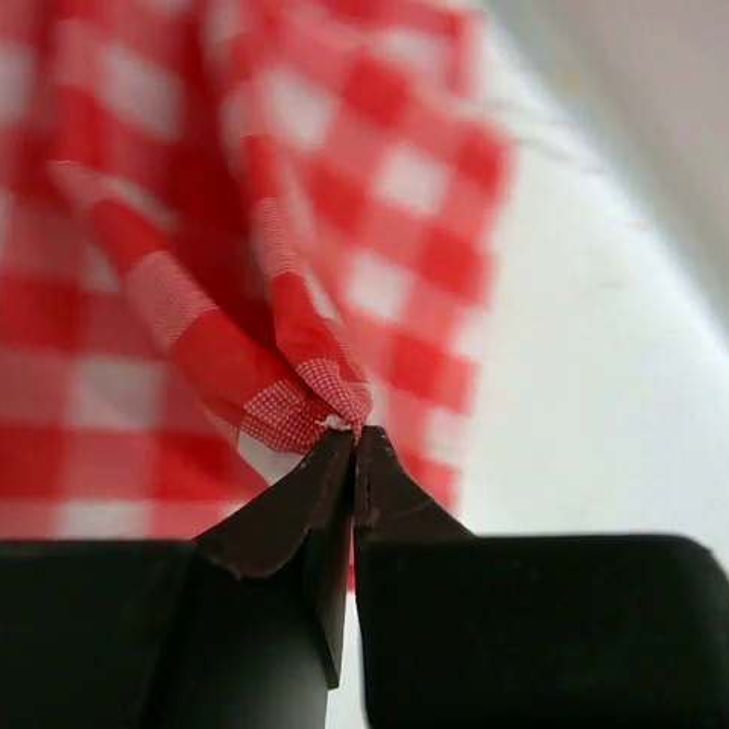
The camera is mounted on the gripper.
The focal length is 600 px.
<question>How far to the side of the end effector does the red-and-white checked cloth @ 195,220 lie? Answer in a sentence.</question>
<answer>In the left-right direction, the red-and-white checked cloth @ 195,220 is displaced from the claw by 79 millimeters left.</answer>
<question>Distance from the jaw tips to the red-and-white checked cloth @ 195,220 along the approach axis? Answer in a sentence.</question>
<answer>Projected onto the approach axis, the distance from the fingertips to the red-and-white checked cloth @ 195,220 comes to 134 millimeters.</answer>
